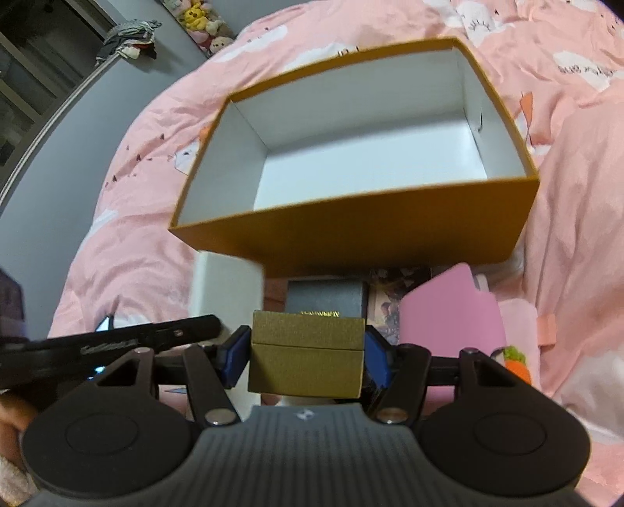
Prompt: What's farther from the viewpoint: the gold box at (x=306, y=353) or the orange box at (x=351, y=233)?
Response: The orange box

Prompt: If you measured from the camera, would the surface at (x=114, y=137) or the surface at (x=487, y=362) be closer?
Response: The surface at (x=487, y=362)

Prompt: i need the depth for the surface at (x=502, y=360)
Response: About 133 mm

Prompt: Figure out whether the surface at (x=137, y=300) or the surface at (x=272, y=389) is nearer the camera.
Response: The surface at (x=272, y=389)

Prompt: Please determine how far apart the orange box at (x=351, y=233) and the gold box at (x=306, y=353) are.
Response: About 114 mm

